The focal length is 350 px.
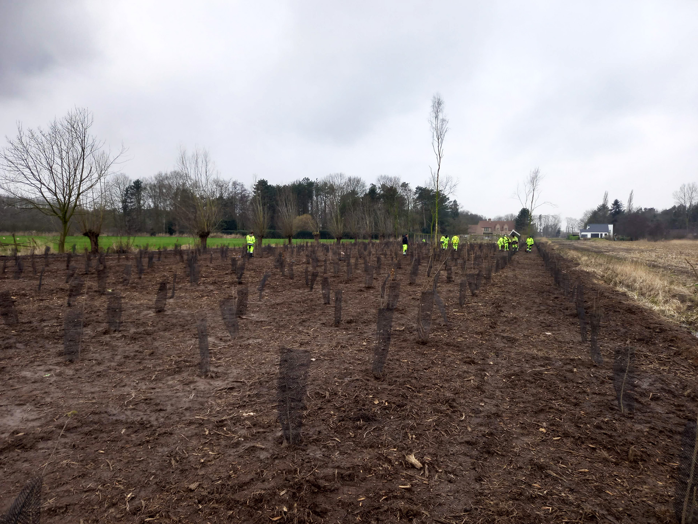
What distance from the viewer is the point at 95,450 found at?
88.6 inches

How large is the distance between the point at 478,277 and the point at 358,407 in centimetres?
576

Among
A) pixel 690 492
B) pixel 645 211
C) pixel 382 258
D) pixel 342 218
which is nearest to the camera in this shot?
pixel 690 492

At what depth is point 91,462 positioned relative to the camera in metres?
2.13

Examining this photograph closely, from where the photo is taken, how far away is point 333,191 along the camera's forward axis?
40.4 metres

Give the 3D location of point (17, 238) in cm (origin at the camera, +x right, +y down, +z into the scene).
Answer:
(-1919, -136, 2006)

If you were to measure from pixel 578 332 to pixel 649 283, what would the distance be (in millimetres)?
5957

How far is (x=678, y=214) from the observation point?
6238cm

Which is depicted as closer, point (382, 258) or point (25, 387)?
point (25, 387)

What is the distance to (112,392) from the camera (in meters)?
3.06

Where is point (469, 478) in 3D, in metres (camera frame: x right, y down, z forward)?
(0.72, 1.29, 2.06)

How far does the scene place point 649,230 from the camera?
55.9m

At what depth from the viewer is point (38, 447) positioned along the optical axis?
89.2 inches

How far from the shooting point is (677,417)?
9.11ft

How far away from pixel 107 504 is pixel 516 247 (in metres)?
27.7

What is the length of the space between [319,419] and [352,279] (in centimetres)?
718

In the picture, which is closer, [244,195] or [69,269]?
[69,269]

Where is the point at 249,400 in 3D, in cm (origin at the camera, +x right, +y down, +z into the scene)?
(-86, 119, 297)

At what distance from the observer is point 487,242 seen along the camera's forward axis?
140 ft

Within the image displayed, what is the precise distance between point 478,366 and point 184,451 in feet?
9.58

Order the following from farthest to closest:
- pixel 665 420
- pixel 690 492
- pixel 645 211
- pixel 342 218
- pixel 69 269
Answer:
1. pixel 645 211
2. pixel 342 218
3. pixel 69 269
4. pixel 665 420
5. pixel 690 492

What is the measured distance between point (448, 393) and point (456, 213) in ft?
187
